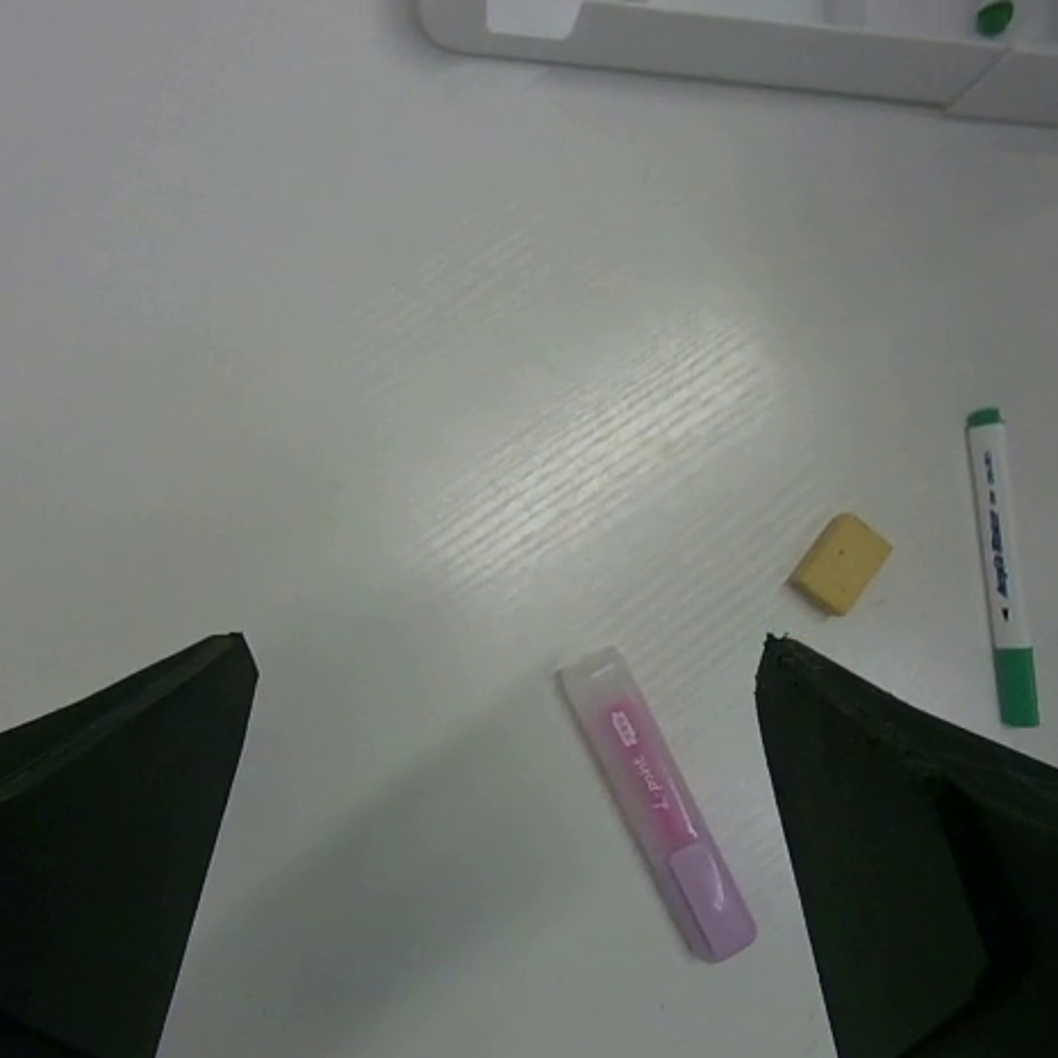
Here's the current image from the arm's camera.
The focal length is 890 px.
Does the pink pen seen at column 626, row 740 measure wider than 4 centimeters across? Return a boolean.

false

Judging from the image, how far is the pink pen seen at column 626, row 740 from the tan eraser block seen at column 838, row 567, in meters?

Roughly 0.100 meters in a straight line.

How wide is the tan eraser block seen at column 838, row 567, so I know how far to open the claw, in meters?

Maybe 0.025 meters.

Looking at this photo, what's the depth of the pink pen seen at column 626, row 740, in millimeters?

313 millimeters from the camera.

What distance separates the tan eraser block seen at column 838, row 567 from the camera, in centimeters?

That's 32.4 centimeters.

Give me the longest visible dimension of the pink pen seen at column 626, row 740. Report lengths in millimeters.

close to 117 millimeters

